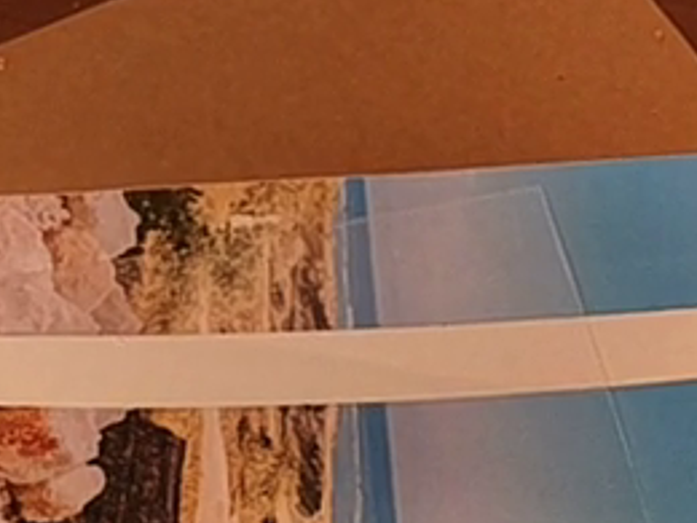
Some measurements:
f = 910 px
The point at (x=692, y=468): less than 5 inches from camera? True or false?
False.
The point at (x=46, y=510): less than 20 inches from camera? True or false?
True.
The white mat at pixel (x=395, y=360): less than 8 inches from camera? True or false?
False.
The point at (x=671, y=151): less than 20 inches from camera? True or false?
True.
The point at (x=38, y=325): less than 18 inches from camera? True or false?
True.
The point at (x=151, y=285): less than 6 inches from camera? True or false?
False.
